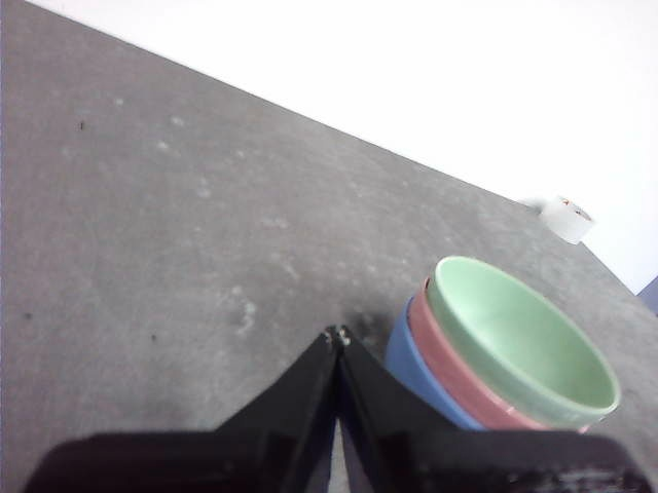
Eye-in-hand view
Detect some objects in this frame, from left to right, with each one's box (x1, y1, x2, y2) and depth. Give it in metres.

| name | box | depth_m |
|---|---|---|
| blue bowl | [386, 300, 486, 430] | 0.320 |
| pink bowl | [408, 278, 548, 430] | 0.292 |
| green bowl | [428, 257, 620, 428] | 0.402 |
| white cylinder | [540, 197, 594, 244] | 1.050 |

